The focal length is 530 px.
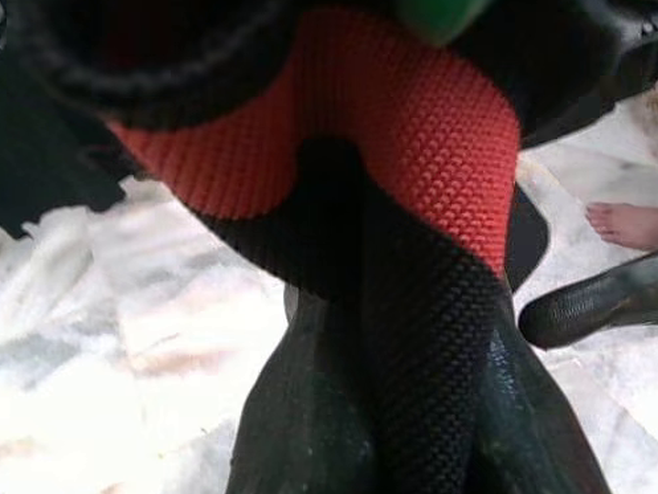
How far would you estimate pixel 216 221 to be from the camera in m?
0.063

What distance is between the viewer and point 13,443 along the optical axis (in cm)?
91.5

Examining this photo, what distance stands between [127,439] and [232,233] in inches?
37.00

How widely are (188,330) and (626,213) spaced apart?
86.0 centimetres

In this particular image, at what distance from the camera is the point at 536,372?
0.216ft

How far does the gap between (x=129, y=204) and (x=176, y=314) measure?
13.23 inches

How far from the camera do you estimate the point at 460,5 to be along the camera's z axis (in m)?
0.065

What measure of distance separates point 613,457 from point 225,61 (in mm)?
892

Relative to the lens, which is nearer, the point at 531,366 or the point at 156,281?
the point at 531,366

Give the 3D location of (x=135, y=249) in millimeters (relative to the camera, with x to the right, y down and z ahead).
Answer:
(-404, 6, 1120)

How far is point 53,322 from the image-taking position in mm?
1049

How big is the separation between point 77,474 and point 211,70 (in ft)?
3.192

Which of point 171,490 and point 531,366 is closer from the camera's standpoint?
point 531,366

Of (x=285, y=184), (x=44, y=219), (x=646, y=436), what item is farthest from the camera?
(x=44, y=219)

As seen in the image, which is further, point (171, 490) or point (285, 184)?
point (171, 490)

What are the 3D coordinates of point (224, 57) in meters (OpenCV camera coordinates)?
(-0.013, -0.023, 0.065)

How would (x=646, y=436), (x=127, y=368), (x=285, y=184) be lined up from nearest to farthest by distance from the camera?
(x=285, y=184) < (x=646, y=436) < (x=127, y=368)

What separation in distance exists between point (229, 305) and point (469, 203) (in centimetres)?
97.3

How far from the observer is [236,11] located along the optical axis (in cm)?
6.5

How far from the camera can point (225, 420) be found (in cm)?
87.7

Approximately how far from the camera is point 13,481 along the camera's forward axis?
877 mm

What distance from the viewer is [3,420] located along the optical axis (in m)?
0.944

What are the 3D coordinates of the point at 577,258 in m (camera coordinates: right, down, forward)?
(0.463, 0.023, 0.970)
